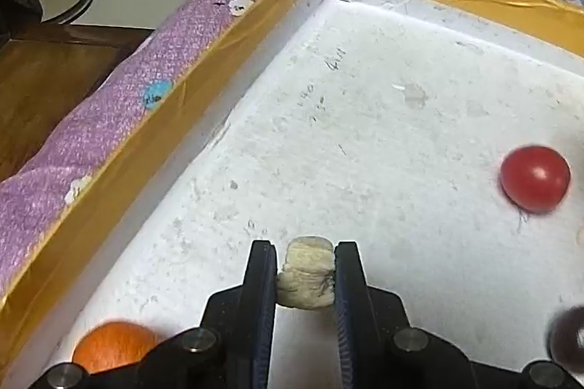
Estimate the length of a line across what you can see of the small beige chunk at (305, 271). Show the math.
Actual size ≈ 2.1 cm
Opposite edges: (304, 310), (306, 236)
Size in pixels = √((306 - 304)² + (310 - 236)²) = 74 px
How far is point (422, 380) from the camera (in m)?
0.067
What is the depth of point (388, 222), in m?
0.177
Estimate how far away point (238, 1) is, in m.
0.267
